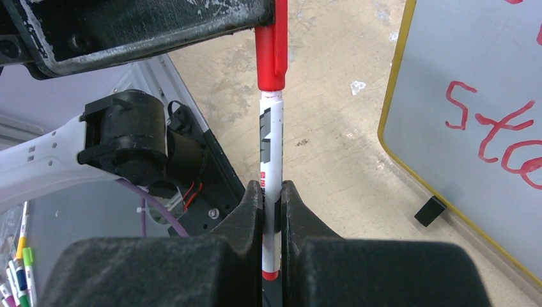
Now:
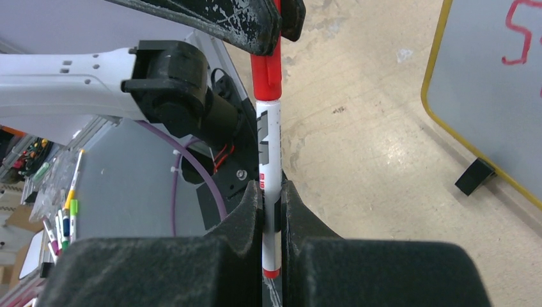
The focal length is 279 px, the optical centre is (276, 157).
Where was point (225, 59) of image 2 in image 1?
[180, 86]
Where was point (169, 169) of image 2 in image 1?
[134, 209]
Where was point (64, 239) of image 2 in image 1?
[22, 294]
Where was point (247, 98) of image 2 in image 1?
[209, 130]
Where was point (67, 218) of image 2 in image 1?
[21, 269]
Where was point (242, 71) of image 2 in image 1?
[200, 100]
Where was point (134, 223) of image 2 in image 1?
hidden
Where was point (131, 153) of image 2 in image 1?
[88, 192]
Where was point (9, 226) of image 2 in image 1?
out of view
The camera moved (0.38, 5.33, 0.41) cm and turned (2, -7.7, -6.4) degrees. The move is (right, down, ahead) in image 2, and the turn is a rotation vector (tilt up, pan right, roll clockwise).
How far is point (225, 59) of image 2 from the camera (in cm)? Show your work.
Same point in image 1: (180, 86)
Lens distortion: small
Corrected for the turn = (180, 86) rotated by (-2, 7.7, 6.4) degrees = (228, 91)
Parallax in y = 91 - 59 = 32 px
Pixels from centre = 91 - 157 = -66 px
Depth = (focal length · move down - pixels from centre · move ahead) / parallax = (279 · 5.33 - (-66) · 0.41) / 32 = (1487.07 - (-27.06)) / 32 = 1514.13 / 32 = 47.3 cm
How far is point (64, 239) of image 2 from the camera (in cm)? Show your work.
Same point in image 1: (22, 294)
Lens distortion: small
Corrected for the turn = (22, 294) rotated by (-2, 7.7, 6.4) degrees = (68, 266)
Parallax in y = 266 - 239 = 27 px
Pixels from centre = 266 - 157 = 109 px
Depth = (focal length · move down - pixels from centre · move ahead) / parallax = (279 · 5.33 - 109 · 0.41) / 27 = (1487.07 - 44.69) / 27 = 1442.38 / 27 = 53.4 cm
